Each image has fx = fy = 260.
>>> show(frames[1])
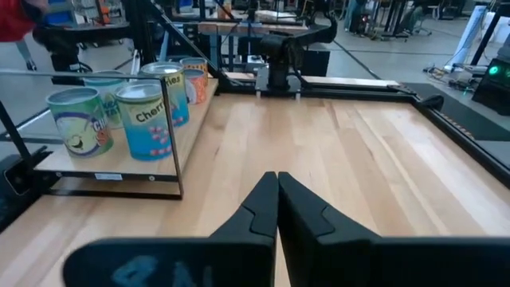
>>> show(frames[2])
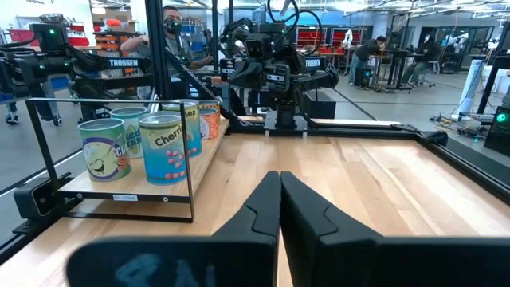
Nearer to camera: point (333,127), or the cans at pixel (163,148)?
cans at pixel (163,148)

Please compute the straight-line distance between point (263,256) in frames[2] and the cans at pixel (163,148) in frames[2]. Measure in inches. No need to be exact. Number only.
14

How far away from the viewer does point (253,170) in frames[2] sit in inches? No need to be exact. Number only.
21

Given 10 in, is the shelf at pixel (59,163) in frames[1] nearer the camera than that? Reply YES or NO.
NO.

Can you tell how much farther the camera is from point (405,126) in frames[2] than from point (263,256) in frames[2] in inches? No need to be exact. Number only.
29

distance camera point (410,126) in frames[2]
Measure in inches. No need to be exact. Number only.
31

